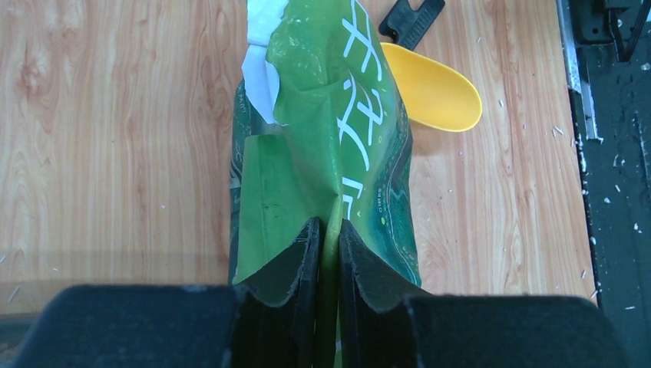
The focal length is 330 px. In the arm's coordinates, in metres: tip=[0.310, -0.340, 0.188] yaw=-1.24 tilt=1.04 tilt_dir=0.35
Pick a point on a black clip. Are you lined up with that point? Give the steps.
Black clip: at (405, 24)
Where the gripper would land if lowered vertically: (332, 231)
Offset right in the image ≈ 0.072 m
Offset up in the image ≈ 0.210 m
Image right, in the arm's axes = (cos(yaw), sin(yaw)) = (cos(-1.24), sin(-1.24)) = (0.325, -0.946)
Image up, in the arm's axes = (-sin(yaw), cos(yaw)) = (0.946, 0.325)
Move = offset right × image right + offset up × image up = 0.072 × (0.325, -0.946) + 0.210 × (0.946, 0.325) = (0.222, 0.000) m
New position = tip + move = (0.310, -0.340) + (0.222, 0.000) = (0.532, -0.340) m
Length of the move = √(0.222² + 0.000²) = 0.222 m
Lined up (within 0.02 m)? 0.222 ≥ 0.02, so no
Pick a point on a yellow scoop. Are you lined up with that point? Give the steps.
Yellow scoop: at (441, 100)
Where the gripper would land if lowered vertically: (332, 231)
Offset right in the image ≈ 0.096 m
Offset up in the image ≈ 0.115 m
Image right, in the arm's axes = (cos(yaw), sin(yaw)) = (cos(-1.24), sin(-1.24)) = (0.325, -0.946)
Image up, in the arm's axes = (-sin(yaw), cos(yaw)) = (0.946, 0.325)
Move = offset right × image right + offset up × image up = 0.096 × (0.325, -0.946) + 0.115 × (0.946, 0.325) = (0.140, -0.053) m
New position = tip + move = (0.310, -0.340) + (0.140, -0.053) = (0.450, -0.393) m
Length of the move = √(0.140² + (-0.053)²) = 0.150 m
Lined up (within 0.02 m)? 0.150 ≥ 0.02, so no
